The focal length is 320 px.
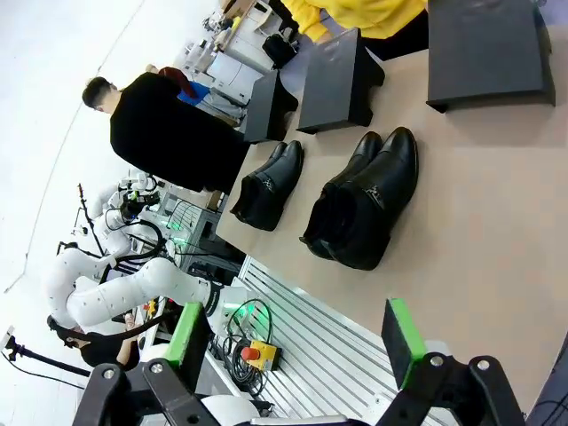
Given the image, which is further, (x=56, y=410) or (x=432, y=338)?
(x=56, y=410)

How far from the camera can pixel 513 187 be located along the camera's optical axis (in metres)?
0.36

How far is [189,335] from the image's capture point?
0.12 m

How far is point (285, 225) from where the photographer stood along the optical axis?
0.84m

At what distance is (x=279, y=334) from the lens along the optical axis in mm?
923

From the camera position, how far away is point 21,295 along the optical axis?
11.369ft

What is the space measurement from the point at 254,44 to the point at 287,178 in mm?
3783

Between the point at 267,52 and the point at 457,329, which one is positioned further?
the point at 267,52

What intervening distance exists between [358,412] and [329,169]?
21.98 inches

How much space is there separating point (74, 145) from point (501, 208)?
524.8 cm

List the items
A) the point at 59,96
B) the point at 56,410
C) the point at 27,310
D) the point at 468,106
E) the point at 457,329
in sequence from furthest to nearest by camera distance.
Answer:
1. the point at 59,96
2. the point at 27,310
3. the point at 56,410
4. the point at 468,106
5. the point at 457,329

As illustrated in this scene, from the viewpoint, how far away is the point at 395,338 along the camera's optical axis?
11.7 centimetres

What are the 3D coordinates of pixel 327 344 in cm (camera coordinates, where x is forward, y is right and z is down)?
(74.6, 10.6, 30.8)

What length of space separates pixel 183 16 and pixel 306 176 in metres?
4.94

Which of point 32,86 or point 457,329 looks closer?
point 457,329

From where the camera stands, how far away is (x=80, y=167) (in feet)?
13.93

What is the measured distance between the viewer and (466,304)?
37.2 centimetres

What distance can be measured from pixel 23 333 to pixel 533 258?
177.59 inches

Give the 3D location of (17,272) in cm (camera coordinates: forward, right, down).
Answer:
(380.7, -426.7, 85.5)

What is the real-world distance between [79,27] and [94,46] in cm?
44.2

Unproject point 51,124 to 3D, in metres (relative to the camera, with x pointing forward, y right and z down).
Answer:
(3.843, -3.547, -1.442)

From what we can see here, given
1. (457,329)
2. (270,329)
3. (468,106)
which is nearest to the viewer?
(457,329)

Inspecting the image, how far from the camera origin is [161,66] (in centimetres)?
440.5
